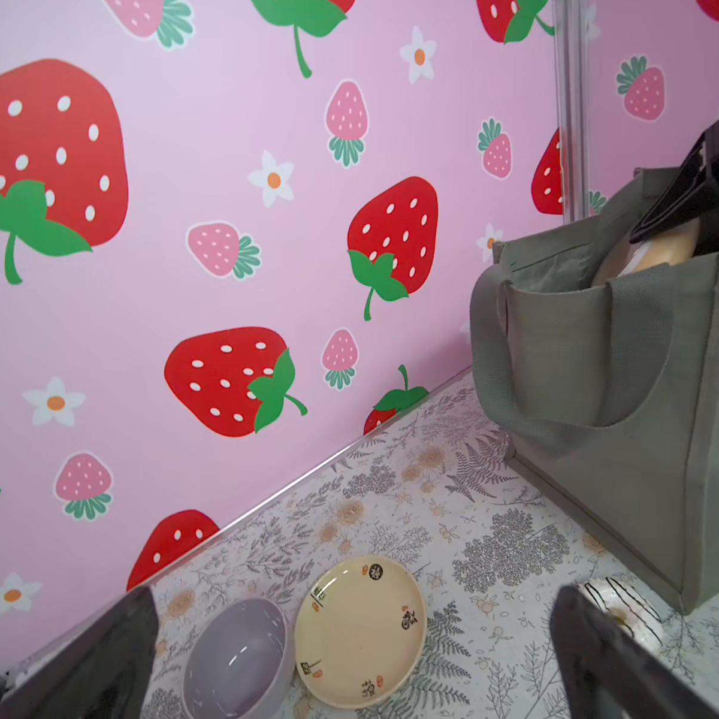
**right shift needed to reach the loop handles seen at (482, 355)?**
Yes

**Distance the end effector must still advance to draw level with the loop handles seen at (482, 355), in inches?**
Approximately 11 inches

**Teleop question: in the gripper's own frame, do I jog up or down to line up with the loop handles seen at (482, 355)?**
Down

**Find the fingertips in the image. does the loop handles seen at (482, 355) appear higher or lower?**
Higher

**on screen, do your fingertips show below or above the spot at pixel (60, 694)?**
Above

